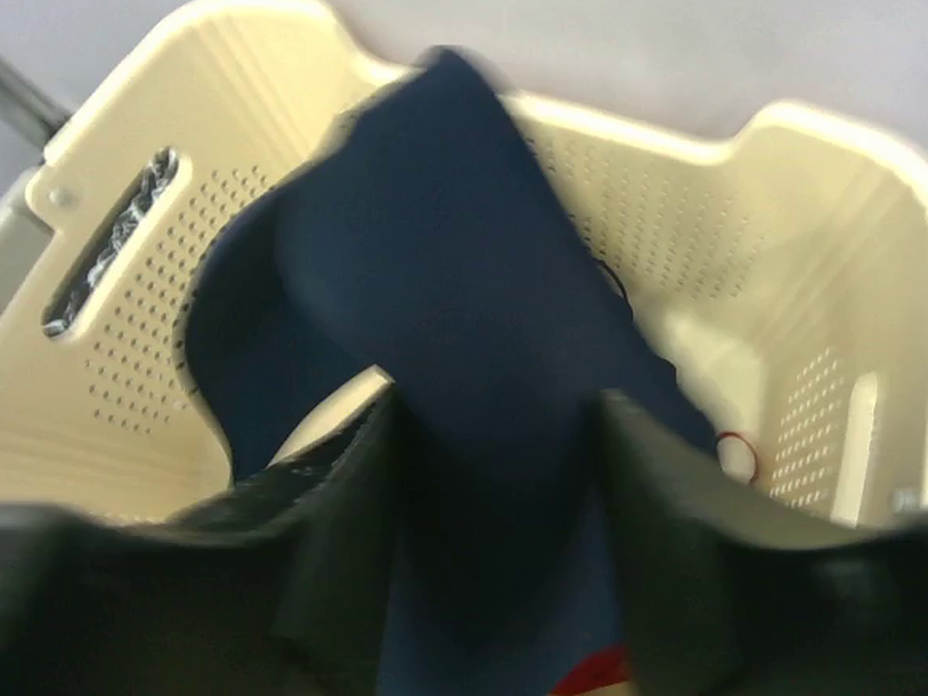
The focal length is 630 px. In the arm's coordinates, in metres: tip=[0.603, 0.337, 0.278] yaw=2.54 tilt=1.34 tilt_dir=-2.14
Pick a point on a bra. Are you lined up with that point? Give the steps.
Bra: at (456, 297)
Going straight down, the gripper lands at: (502, 401)
Error right in the image: about -0.007 m
Error up in the image: about 0.016 m
Image right, in the arm's axes = (cos(yaw), sin(yaw)) = (cos(2.54), sin(2.54)) = (-0.824, 0.566)
Image up, in the arm's axes = (-sin(yaw), cos(yaw)) = (-0.566, -0.824)
Move = error right * image right + error up * image up = -0.007 * (-0.824, 0.566) + 0.016 * (-0.566, -0.824) = (-0.003, -0.017) m
New position = tip + move = (0.603, 0.337) + (-0.003, -0.017) = (0.600, 0.320) m
Distance to move = sqrt((-0.003)^2 + (-0.017)^2) = 0.017 m
Lined up (within 0.02 m)? 0.017 < 0.02, so yes
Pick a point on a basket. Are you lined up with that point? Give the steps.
Basket: at (823, 249)
Going straight down, the gripper lands at: (502, 401)
Error right in the image: about 0.129 m
Error up in the image: about 0.102 m
Image right, in the arm's axes = (cos(yaw), sin(yaw)) = (cos(2.54), sin(2.54)) = (-0.824, 0.566)
Image up, in the arm's axes = (-sin(yaw), cos(yaw)) = (-0.566, -0.824)
Move = error right * image right + error up * image up = 0.129 * (-0.824, 0.566) + 0.102 * (-0.566, -0.824) = (-0.164, -0.011) m
New position = tip + move = (0.603, 0.337) + (-0.164, -0.011) = (0.439, 0.326) m
Distance to move = sqrt((-0.164)^2 + (-0.011)^2) = 0.164 m
Lined up (within 0.02 m)? 0.164 >= 0.02, so no
